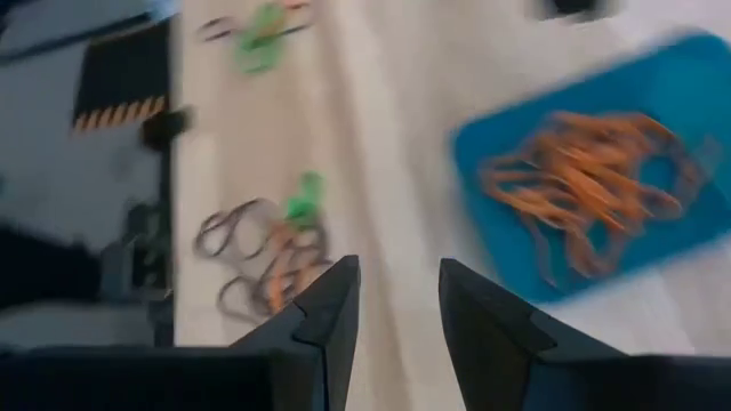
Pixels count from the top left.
Q: The cut-off blue basket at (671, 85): nearer than 57 centimeters to the end effector's fingertips?
A: yes
